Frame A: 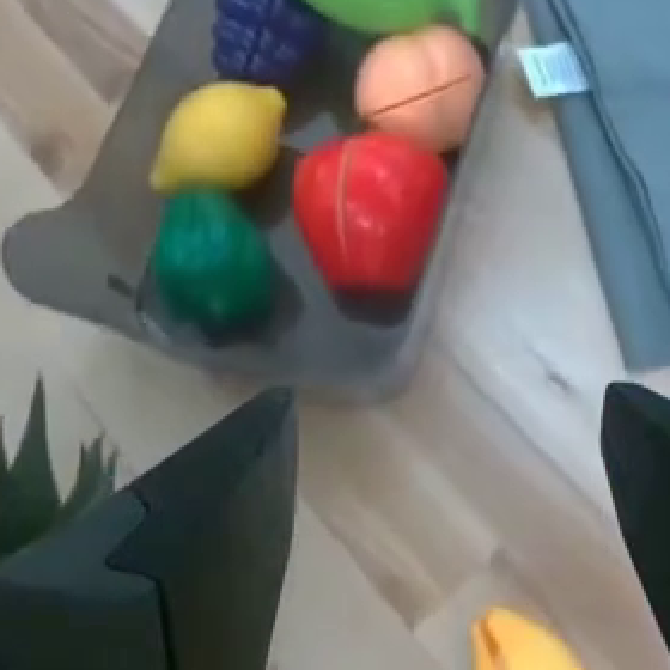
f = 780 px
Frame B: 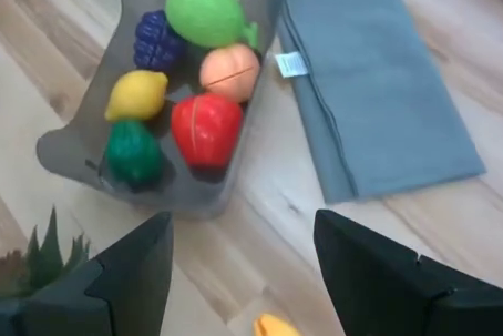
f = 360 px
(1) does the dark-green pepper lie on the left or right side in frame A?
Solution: left
